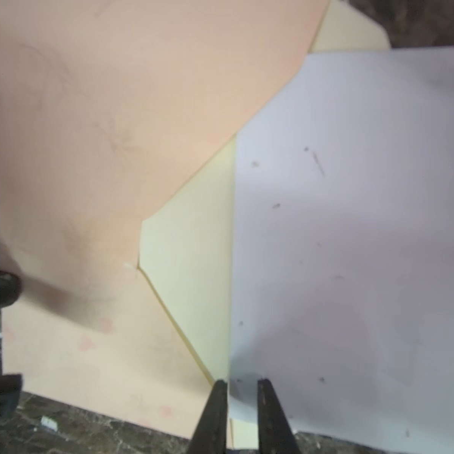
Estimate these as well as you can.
If the arm is centered on the letter near x=391, y=235 and needs to be centered on the envelope near x=115, y=118, does it move left or right in the camera view?
[A] left [B] right
Answer: [A] left
If a pan meant to centre the letter near x=391, y=235 went the wrong way, which edge of the view would the letter near x=391, y=235 drift toward, left or right?
[A] right [B] left
Answer: [A] right
